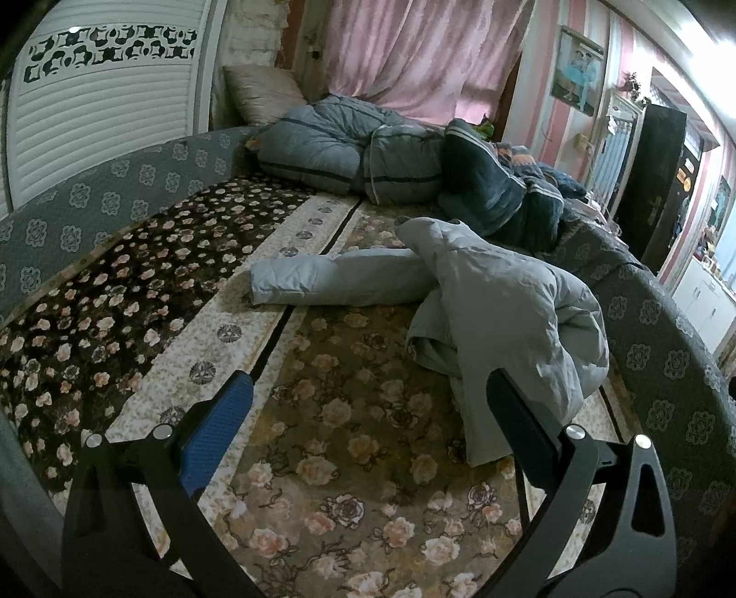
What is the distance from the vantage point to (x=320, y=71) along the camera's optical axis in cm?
152.9

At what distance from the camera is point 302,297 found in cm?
53.6

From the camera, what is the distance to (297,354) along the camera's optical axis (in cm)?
46.3

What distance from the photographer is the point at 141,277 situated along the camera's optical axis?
0.52 metres

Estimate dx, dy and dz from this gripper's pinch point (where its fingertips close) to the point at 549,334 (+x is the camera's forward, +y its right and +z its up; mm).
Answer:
(141, 205, -10)

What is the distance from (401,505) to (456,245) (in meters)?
0.37

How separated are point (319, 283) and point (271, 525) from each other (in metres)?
0.43

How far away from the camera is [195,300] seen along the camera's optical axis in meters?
0.51

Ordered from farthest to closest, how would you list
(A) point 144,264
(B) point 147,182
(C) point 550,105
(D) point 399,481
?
(C) point 550,105 > (B) point 147,182 > (A) point 144,264 > (D) point 399,481

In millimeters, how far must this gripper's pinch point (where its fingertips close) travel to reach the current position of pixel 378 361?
348

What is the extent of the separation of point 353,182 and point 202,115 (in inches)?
35.07

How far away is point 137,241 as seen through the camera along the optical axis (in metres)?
0.61

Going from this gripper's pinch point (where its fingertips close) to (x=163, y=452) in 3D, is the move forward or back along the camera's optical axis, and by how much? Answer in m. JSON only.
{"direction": "back", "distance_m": 0.074}

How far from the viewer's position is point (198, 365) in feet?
1.29

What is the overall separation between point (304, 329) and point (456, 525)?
41.2 centimetres

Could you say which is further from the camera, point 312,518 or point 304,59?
point 304,59

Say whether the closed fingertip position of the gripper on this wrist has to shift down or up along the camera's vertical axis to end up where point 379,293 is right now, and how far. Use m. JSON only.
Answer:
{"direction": "up", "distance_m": 0.038}

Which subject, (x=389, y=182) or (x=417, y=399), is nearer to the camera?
(x=417, y=399)

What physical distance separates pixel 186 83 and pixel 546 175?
6.123 ft

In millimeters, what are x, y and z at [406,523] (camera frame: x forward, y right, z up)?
(256, 45, -272)

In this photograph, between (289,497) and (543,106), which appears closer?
(289,497)

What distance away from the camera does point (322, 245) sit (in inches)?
30.15

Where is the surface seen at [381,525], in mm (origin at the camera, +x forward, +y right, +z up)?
(251, 15, -269)

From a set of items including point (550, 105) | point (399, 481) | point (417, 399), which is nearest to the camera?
point (399, 481)

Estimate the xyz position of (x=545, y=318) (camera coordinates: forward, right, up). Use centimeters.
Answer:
(27.5, 20.0, -2.7)

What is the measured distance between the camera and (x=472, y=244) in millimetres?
413

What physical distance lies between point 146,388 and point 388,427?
0.38 m
